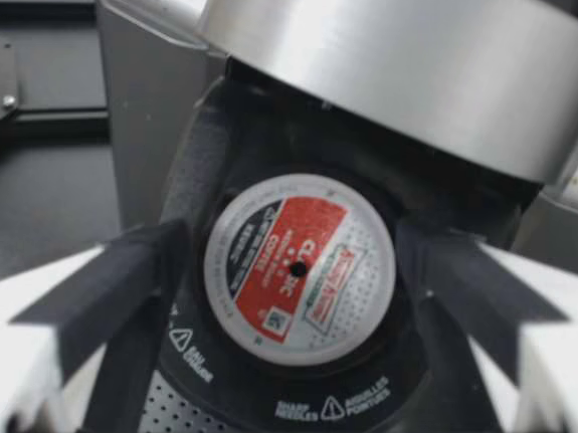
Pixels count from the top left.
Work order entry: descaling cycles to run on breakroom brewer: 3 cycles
the depth at the capsule near (299, 270), in cm? Reply in plain English.
Approximately 16.9 centimetres.
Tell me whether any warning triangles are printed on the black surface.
Yes, there are warning triangles printed on it.
So how far is the capsule near (299, 270) from point (198, 136), in cm? Reply in plain English.
Just about 5.2 centimetres.
Is the camera more than 140 centimetres away from point (59, 84)?
No
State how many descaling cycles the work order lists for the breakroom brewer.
The work order lists 3 cycles.
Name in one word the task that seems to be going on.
Loading
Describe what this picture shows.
A round coffee pod with a red, white and black lid sits in the black holder of a machine, below a silver part, with dark gripper fingers on either side.
Guess how far point (17, 87) is from the lens. Report lengths in cm. Reply in plain English.
I'd say 55.2 centimetres.
